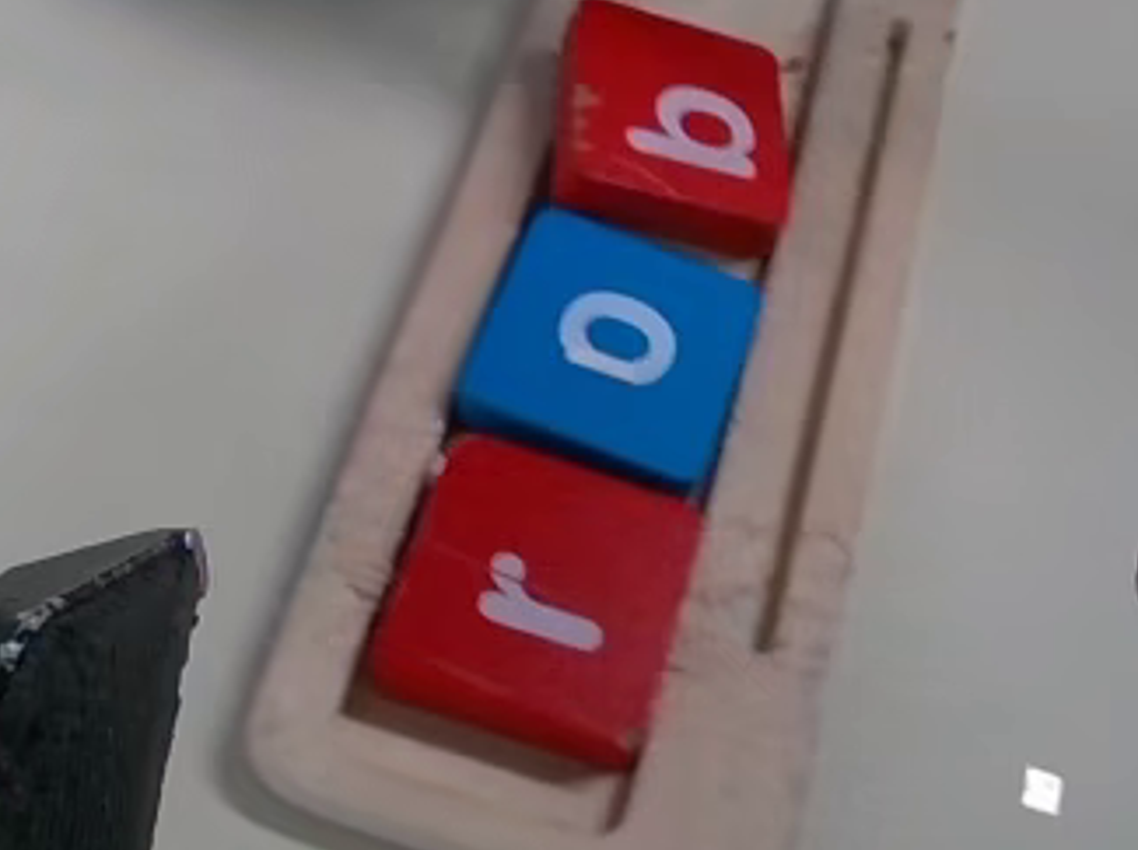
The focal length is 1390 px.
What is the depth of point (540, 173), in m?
0.185
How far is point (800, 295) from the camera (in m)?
0.180
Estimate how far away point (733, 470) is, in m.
0.167
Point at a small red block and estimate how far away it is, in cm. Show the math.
Position in the image: (530, 613)
Edge pixels: (407, 556), (670, 643)
Apparent size = √((670 - 407)² + (643 - 556)²) = 277 px
True size ≈ 3.0 cm
Distance from the camera = focal length · true size / apparent size = 1390 · 3.0 / 277 = 15.1 cm
